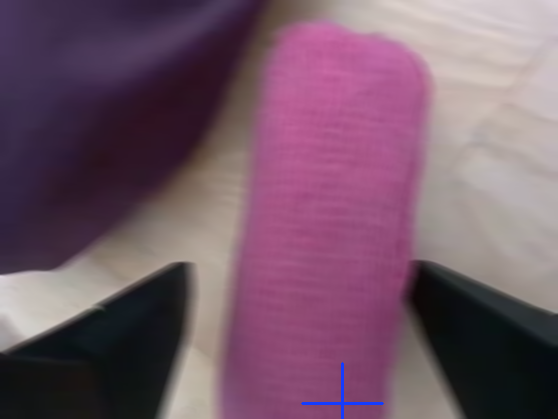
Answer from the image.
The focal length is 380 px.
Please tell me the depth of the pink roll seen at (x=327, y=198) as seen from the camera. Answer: 86 mm.
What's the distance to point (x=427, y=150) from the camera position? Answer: 122 mm.
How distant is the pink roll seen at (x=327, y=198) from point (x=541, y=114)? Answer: 78 mm.
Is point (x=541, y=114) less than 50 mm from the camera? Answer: No.
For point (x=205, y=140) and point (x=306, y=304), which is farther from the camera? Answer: Point (x=205, y=140).
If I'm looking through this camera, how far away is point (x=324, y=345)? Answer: 85 mm.
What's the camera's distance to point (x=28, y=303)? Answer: 155 mm.
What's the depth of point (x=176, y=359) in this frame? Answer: 91 mm.
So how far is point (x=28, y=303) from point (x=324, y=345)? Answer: 136 mm.
